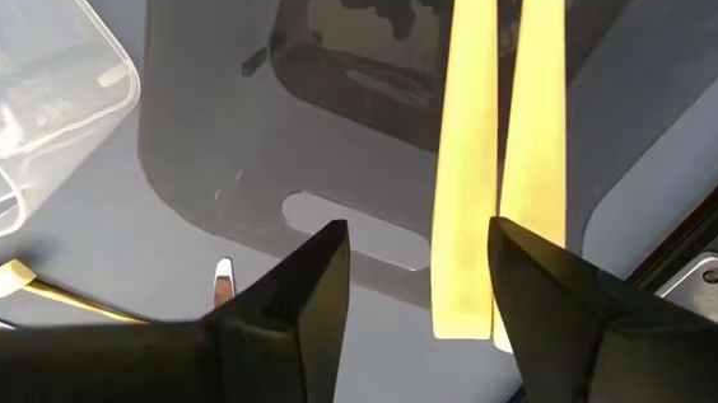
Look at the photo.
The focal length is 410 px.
Is the fingertip distance to the yellow knife handle seen at (467, 160) shorter than 0.012 meters?
Answer:
no
